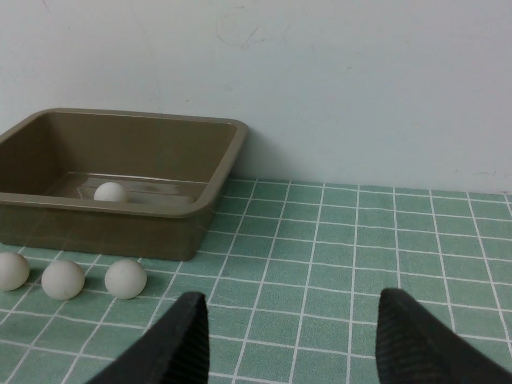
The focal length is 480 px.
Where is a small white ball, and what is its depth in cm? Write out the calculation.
Location: (63, 278)
Endpoints: (62, 261), (62, 300)
Size in pixels = 300 − 261 = 39 px
Real size ≈ 4.2 cm
Depth = focal length × real size / size in pixels = 480 × 4.2 / 39 = 51.7 cm
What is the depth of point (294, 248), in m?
0.587
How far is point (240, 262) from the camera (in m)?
0.569
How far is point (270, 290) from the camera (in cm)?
52.8
